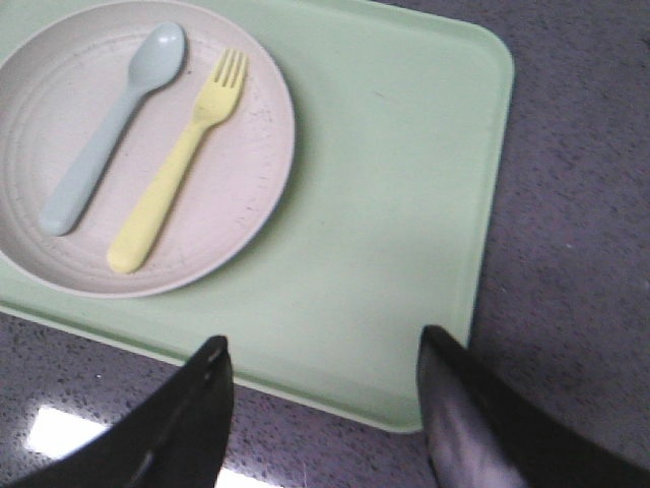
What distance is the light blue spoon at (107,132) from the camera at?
323 millimetres.
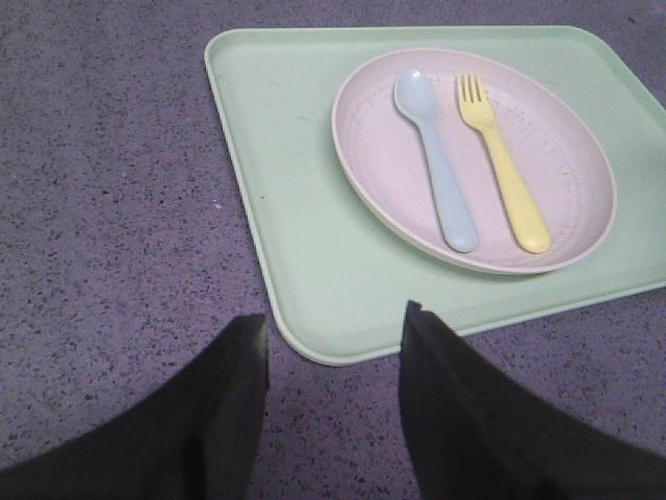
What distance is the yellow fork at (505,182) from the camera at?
352 millimetres.
